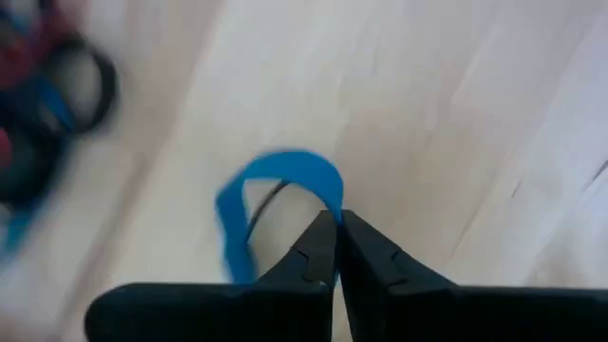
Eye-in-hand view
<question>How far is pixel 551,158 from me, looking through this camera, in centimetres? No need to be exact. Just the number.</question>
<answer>18</answer>
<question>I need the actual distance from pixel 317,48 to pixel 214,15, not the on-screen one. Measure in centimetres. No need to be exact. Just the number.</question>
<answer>6</answer>
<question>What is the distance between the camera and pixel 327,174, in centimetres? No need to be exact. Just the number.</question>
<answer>18</answer>
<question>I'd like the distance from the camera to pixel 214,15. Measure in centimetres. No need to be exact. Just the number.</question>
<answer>17</answer>
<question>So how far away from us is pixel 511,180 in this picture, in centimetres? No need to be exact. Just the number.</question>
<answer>18</answer>
